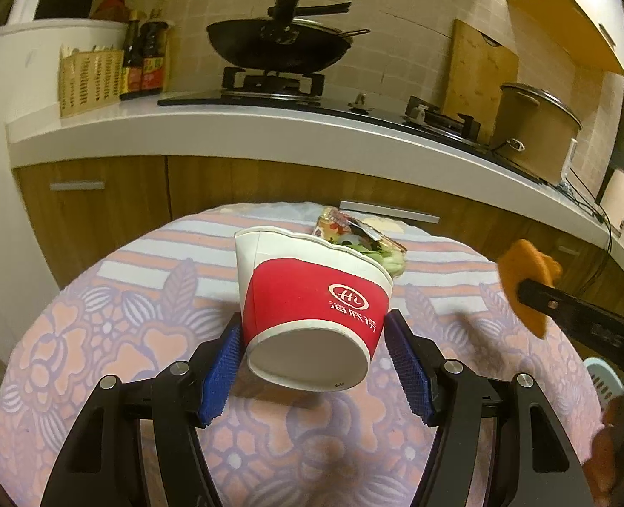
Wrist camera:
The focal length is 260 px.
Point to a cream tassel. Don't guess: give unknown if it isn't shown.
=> unknown
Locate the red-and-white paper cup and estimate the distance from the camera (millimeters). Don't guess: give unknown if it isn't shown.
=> <313, 309>, 95 mm
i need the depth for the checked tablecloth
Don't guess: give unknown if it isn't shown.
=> unknown
